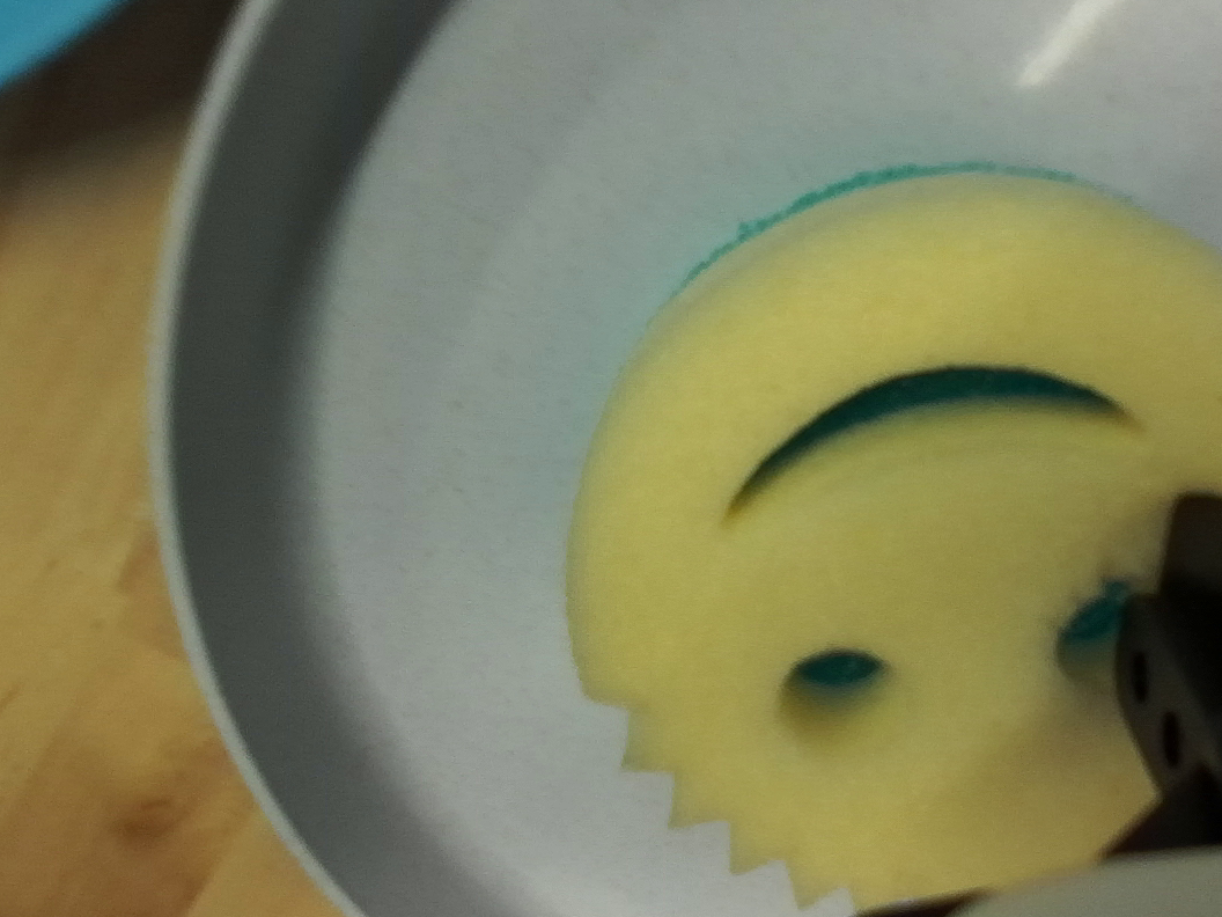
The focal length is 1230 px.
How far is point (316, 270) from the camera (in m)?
0.165
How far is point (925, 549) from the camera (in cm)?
14.9
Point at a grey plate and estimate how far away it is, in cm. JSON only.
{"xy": [461, 569], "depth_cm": 19.3}
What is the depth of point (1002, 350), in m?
0.137
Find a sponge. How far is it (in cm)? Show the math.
Pixel: (921, 522)
Opposite edges: (732, 863), (1106, 194)
Apparent size = √((1106 − 732)² + (863 − 194)²) = 766 px
Actual size ≈ 10.0 cm
Distance = focal length × actual size / apparent size = 1230 × 10.0 / 766 = 16.1 cm
